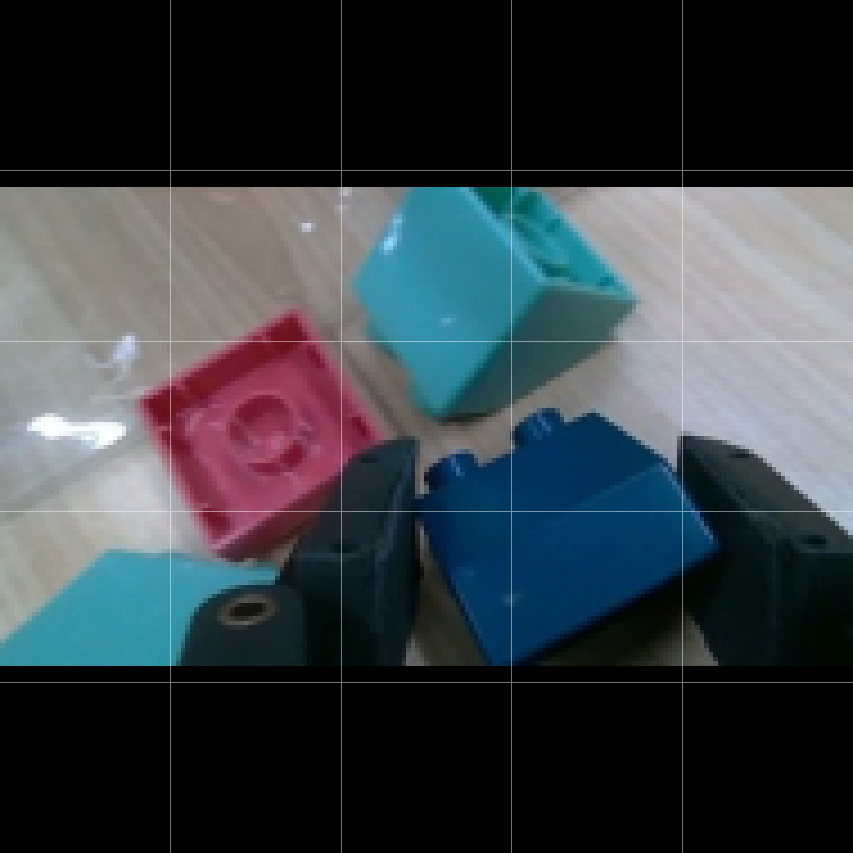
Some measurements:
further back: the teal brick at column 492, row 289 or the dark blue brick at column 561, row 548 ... the teal brick
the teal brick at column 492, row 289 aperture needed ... 0.039 m
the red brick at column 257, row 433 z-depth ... 0.113 m
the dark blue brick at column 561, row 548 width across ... 0.030 m
